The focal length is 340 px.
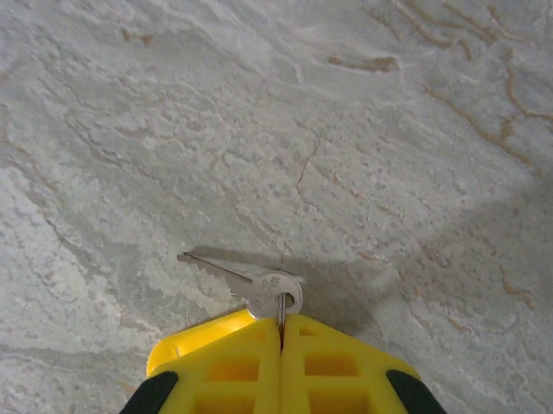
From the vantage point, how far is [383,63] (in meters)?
0.116

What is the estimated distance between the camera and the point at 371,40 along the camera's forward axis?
117 mm

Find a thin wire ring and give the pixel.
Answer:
(282, 304)

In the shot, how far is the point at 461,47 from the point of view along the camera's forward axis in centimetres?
11.5

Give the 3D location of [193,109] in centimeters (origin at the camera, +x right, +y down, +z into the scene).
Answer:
(-2.9, -3.4, 11.6)

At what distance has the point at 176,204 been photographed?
0.113 m

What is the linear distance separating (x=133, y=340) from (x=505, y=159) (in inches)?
5.34

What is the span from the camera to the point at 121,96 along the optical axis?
0.118 m

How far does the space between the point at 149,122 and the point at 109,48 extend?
0.032 metres

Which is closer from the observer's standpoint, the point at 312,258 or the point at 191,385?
the point at 191,385

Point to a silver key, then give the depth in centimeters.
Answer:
(246, 278), 10.9 centimeters

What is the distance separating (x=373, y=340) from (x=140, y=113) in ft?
0.356

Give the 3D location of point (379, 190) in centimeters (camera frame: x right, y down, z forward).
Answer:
(3.4, -0.6, 11.1)

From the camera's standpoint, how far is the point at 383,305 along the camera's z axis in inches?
4.21

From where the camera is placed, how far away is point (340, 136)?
113 mm

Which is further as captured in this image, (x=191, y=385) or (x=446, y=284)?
(x=446, y=284)

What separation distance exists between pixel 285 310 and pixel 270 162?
0.048 m

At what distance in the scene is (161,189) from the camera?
114mm
